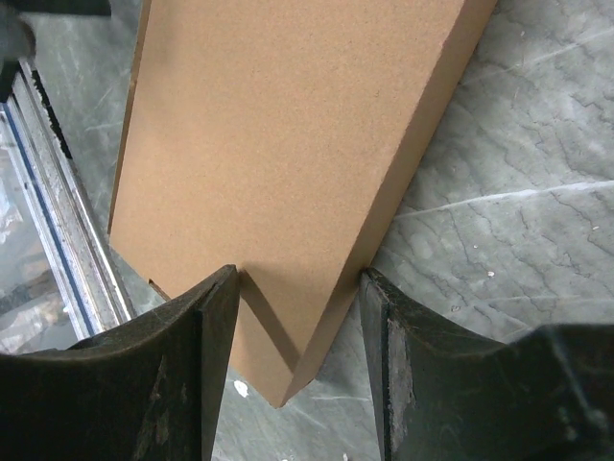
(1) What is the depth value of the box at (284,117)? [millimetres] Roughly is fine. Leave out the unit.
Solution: 128
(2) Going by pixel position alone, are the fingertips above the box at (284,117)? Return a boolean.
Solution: false
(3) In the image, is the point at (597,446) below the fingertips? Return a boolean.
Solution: true
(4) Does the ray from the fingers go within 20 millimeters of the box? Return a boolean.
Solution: false
